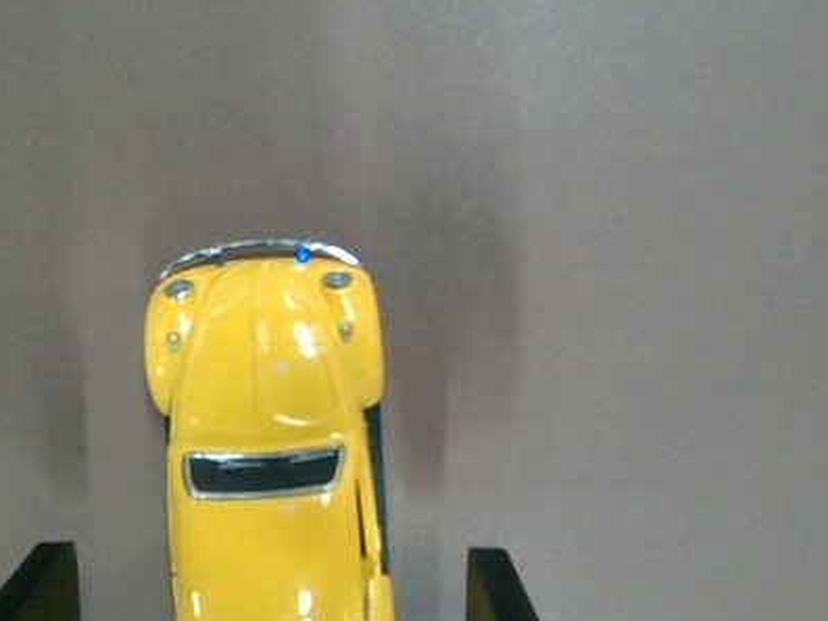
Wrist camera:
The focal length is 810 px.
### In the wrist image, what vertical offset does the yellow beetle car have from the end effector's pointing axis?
Up: 5.0 cm

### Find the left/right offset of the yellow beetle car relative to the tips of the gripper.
Left: 0.2 cm

